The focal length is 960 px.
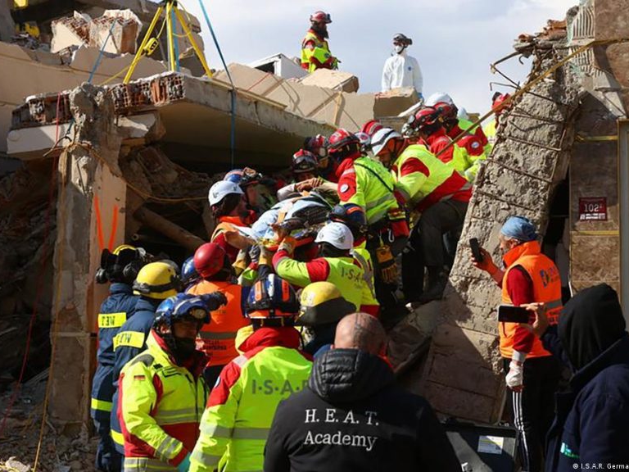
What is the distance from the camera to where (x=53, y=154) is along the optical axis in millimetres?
9768

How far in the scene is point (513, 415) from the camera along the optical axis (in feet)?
23.3

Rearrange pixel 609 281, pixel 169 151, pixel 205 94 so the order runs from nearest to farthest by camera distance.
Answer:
pixel 609 281 → pixel 205 94 → pixel 169 151

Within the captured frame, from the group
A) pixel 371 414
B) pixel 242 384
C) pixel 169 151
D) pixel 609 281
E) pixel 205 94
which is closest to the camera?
pixel 371 414

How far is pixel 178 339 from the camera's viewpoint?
538 centimetres

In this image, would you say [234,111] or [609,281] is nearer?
[609,281]

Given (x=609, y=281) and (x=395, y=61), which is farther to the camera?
(x=395, y=61)

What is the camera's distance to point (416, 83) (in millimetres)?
15669

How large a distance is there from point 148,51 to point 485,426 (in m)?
7.80

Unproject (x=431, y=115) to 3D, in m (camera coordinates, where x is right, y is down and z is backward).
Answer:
(1.22, -1.26, -10.09)

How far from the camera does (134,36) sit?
13.3 metres

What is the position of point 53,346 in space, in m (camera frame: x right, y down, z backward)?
(-2.37, 1.00, -8.71)

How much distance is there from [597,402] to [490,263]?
127 inches

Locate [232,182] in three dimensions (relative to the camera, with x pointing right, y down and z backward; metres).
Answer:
(-0.75, -0.49, -8.80)

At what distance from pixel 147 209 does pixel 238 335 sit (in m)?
4.54

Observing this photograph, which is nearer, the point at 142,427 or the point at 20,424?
the point at 142,427

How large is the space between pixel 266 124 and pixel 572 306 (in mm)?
7032

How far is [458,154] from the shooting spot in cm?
1020

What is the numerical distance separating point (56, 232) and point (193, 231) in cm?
159

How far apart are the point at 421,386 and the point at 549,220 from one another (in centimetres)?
201

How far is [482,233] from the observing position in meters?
8.10

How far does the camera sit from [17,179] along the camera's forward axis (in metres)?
10.6

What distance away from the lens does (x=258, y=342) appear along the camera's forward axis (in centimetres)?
478
